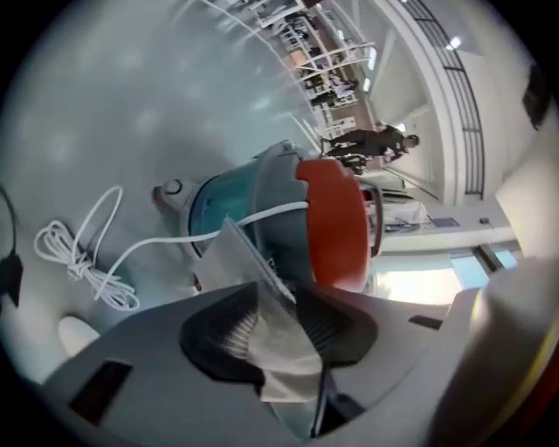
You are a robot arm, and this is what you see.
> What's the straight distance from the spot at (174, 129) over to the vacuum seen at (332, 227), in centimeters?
50.8 centimeters
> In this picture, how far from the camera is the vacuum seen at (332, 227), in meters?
0.134 meters
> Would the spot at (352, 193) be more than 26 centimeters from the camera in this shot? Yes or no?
No
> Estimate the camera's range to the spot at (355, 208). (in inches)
4.9 inches
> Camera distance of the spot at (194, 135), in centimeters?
35.6 centimeters
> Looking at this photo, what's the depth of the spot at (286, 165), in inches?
6.7 inches
